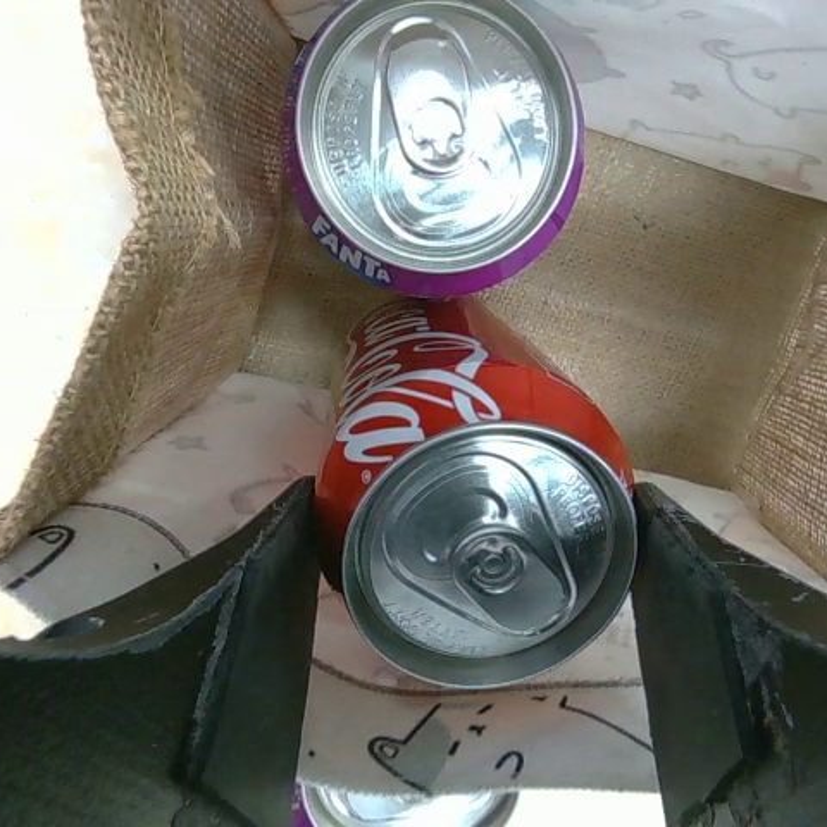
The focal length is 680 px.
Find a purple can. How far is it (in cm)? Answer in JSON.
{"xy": [436, 121], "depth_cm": 12.2}
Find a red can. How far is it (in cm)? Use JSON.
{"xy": [474, 486], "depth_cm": 11.4}
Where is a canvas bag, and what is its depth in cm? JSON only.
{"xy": [800, 354], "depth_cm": 25.1}
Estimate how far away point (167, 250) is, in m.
0.112
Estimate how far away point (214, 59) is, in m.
0.126
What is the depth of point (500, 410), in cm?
11.4
